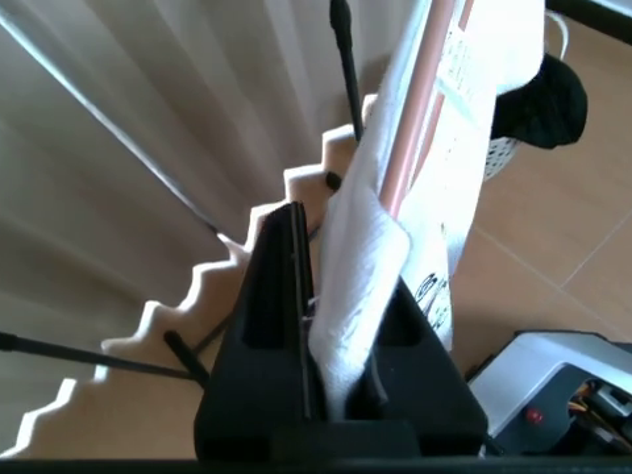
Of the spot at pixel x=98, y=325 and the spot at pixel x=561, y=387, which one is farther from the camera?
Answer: The spot at pixel x=98, y=325.
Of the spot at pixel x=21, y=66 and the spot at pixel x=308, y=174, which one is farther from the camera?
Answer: The spot at pixel x=308, y=174.
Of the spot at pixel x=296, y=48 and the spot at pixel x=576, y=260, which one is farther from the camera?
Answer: The spot at pixel x=576, y=260.
